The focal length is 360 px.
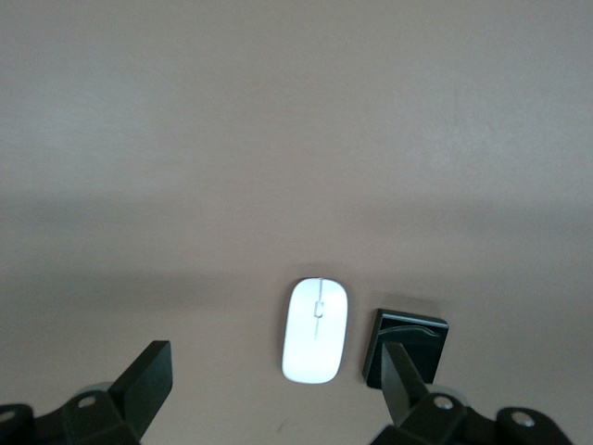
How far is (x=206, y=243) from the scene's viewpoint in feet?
1.163

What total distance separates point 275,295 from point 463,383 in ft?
0.748

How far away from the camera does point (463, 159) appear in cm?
35.1

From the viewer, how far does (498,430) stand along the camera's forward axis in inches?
3.84

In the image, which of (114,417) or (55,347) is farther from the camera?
(55,347)

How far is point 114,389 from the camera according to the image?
0.115m

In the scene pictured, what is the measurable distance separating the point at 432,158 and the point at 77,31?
34.9 centimetres

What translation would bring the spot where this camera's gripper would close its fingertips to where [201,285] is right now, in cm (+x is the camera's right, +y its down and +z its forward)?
(-8.8, -0.3, 19.7)

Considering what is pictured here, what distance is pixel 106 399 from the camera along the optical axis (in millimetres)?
107

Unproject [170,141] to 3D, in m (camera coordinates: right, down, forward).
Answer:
(-0.121, -0.080, 0.338)

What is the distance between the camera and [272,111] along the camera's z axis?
338mm

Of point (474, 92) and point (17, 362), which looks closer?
point (474, 92)

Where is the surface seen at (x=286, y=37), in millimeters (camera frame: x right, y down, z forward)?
(-12, -174, 328)

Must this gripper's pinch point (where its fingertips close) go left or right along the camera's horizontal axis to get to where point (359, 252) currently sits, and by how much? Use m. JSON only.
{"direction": "right", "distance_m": 0.070}

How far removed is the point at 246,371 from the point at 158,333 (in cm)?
9.8

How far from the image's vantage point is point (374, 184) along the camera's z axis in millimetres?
352

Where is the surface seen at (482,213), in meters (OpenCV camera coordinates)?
(0.184, -0.013, 0.360)

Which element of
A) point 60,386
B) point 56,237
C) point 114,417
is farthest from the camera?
point 60,386

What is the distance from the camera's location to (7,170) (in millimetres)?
336

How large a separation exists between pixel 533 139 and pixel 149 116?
371 mm

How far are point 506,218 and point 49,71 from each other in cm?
45.9

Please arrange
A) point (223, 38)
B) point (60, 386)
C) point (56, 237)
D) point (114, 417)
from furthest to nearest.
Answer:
point (60, 386) > point (56, 237) > point (223, 38) > point (114, 417)

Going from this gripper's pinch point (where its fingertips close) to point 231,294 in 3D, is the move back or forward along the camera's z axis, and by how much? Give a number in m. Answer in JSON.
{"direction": "forward", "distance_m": 0.199}

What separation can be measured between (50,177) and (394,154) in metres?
0.330

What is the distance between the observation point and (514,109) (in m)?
0.345

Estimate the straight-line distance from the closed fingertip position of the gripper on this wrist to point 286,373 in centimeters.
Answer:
21.4
